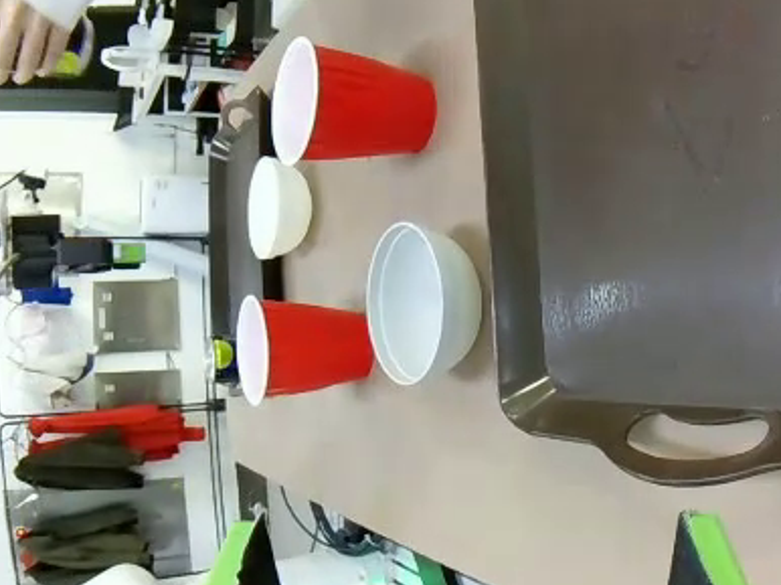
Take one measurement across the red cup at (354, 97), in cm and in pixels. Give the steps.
Actual size ≈ 7.6 cm
Endpoints: (354, 55), (354, 156)
Size in the image = 156 - 55 = 101 px
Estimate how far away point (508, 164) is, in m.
0.448
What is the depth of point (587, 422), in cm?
39.6
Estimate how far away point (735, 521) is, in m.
0.329
